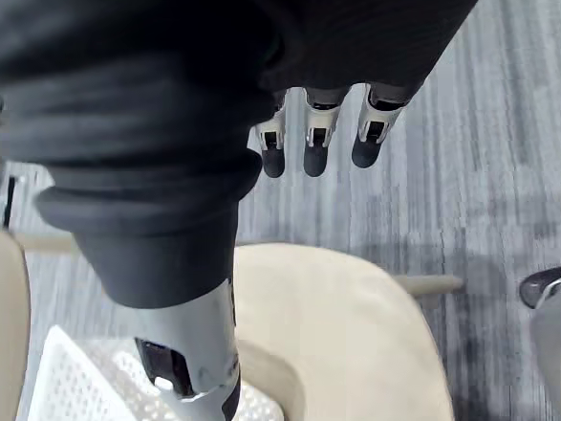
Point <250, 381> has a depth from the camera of 10 in.
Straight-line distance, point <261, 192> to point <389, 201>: 15 in.
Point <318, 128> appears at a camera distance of 6 in.
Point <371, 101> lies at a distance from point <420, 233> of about 21 in.
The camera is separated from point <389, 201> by 26 in.
